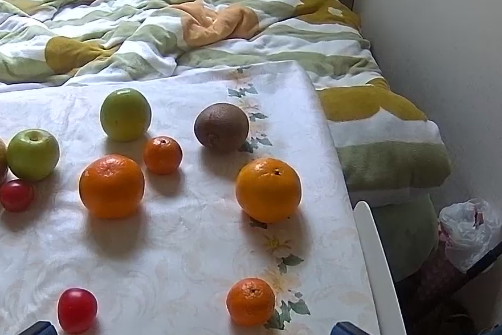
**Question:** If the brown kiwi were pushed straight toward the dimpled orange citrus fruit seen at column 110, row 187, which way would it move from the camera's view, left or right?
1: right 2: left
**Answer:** 2

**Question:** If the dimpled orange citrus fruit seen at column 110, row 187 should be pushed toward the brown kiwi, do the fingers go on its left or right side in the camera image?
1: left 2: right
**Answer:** 1

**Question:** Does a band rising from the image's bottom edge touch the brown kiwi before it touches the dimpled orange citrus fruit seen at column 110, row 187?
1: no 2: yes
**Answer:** 1

